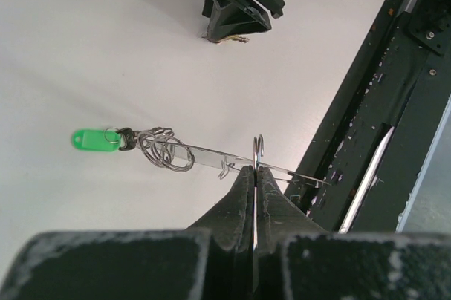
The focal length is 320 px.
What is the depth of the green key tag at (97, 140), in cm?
32.7
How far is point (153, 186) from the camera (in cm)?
35.1
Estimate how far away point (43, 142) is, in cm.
33.1
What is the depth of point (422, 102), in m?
0.447
